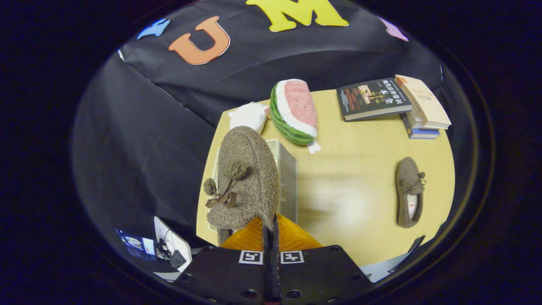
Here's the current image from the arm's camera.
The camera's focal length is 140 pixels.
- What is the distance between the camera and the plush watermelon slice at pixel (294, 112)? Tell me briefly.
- That's 38.1 cm.
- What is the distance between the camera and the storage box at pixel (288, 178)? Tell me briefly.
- That's 33.1 cm.
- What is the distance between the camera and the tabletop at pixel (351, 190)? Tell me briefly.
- That's 33.4 cm.
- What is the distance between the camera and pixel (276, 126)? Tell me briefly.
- That's 44.5 cm.
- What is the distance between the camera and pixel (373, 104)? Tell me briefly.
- That's 33.5 cm.
